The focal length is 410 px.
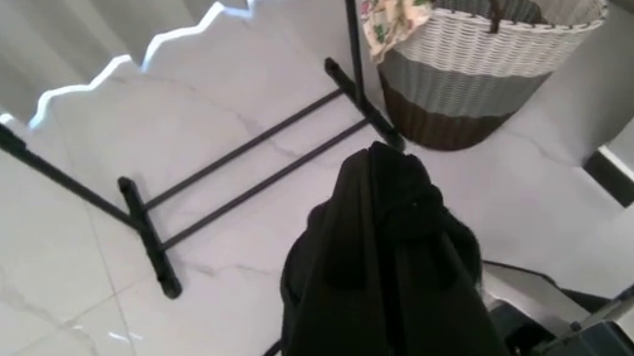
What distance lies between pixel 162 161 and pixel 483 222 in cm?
93.3

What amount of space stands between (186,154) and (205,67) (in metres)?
0.348

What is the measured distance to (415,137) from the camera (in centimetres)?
111.4

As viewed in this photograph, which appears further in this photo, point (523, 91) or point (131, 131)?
point (131, 131)

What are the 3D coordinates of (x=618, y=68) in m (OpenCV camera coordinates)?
(0.911, -0.331, 1.170)

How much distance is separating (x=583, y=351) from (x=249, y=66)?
1224 mm

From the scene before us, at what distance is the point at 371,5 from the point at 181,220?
0.750 m

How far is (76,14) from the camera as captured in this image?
131.4cm

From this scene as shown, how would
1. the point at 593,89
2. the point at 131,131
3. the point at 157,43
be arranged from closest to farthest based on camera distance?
the point at 593,89, the point at 131,131, the point at 157,43

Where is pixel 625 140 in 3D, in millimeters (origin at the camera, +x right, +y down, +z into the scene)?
(708, -86, 889)

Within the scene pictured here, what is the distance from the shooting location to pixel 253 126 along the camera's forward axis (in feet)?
4.167

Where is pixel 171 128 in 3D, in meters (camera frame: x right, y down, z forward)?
(-0.455, -0.155, 1.309)

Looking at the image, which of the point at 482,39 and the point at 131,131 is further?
the point at 131,131

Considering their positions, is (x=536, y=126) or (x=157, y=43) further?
(x=157, y=43)

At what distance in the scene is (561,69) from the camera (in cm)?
119.4

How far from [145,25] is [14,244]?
80.9 cm

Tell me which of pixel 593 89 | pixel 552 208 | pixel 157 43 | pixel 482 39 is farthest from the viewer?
pixel 157 43

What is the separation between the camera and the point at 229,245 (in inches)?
42.96

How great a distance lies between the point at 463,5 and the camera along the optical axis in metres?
1.045

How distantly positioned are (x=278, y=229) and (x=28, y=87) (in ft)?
3.344

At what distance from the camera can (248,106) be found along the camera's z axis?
1311 mm

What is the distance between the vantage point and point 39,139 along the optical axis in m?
1.366

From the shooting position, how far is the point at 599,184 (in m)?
1.018
